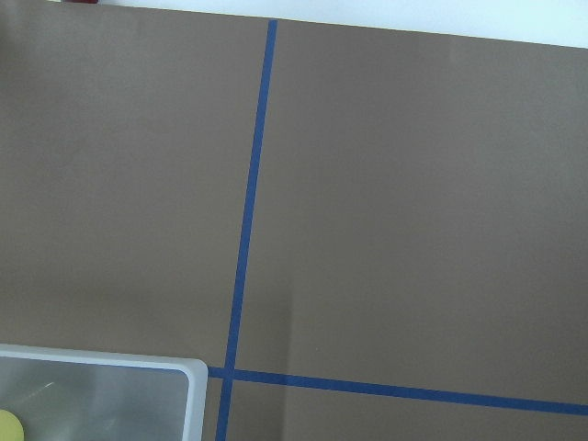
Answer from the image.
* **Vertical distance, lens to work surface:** 17.7 inches
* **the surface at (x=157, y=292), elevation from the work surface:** 0.0 inches
